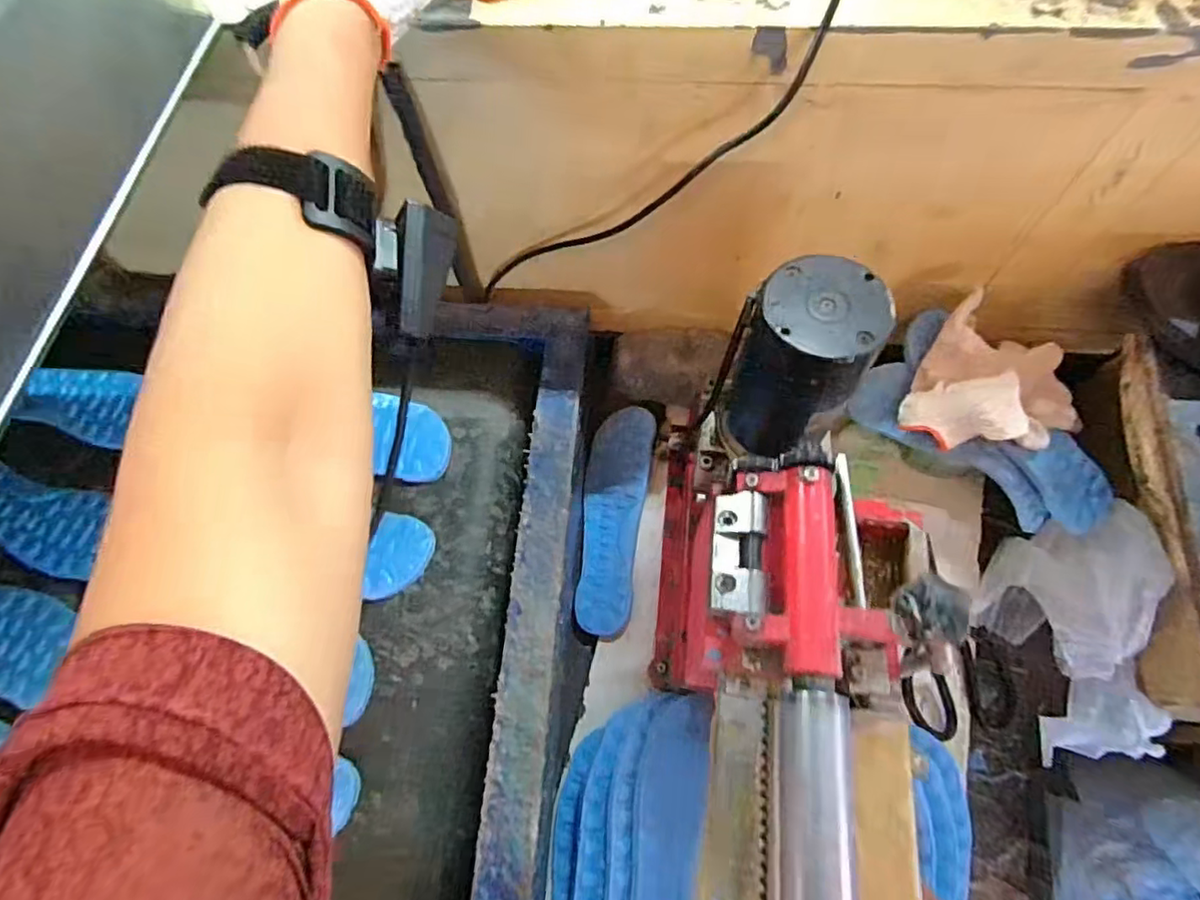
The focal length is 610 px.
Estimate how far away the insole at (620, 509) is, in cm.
65.1
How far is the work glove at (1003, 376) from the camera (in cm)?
53.7
